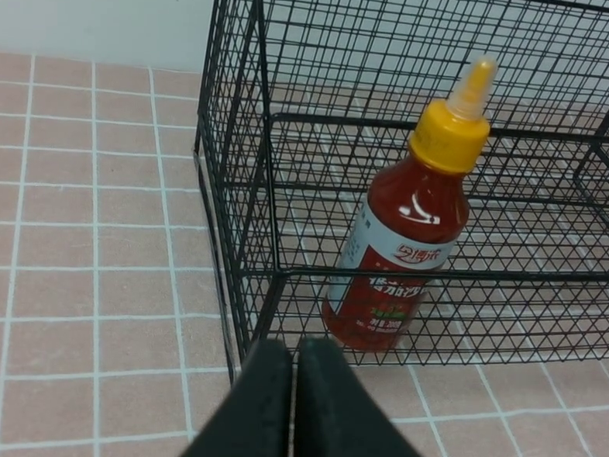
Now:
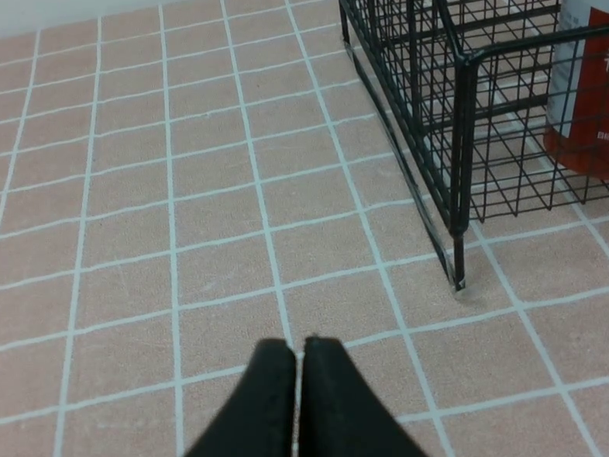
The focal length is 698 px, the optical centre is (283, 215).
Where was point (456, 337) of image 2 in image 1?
hidden
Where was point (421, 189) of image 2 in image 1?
[228, 308]
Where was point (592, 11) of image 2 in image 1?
[368, 247]
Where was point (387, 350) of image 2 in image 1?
[173, 447]
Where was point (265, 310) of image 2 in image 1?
[81, 394]
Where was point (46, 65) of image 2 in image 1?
out of view
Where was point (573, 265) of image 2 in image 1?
hidden
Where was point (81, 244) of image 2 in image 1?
out of view
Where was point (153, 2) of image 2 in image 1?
[27, 50]
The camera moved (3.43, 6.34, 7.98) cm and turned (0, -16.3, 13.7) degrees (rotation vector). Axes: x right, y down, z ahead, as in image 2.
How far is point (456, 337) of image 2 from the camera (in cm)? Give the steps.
Match in image 1: hidden, so can't triangulate
Estimated depth ~ 28.4 cm
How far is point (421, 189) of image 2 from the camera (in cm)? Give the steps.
Match in image 1: (228, 308)
Lens distortion: small
Without the rotation = (228, 308) rotated by (0, 16.3, -13.7) degrees = (451, 297)
Shift in y = 297 - 189 = 108 px
Pixels from centre = 297 - 215 = 82 px
Depth = (focal length * move down - pixels from centre * move ahead) / shift = (698 * 6.34 - 82 * 7.98) / 108 = (4425.32 - 654.36) / 108 = 3770.96 / 108 = 34.9 cm
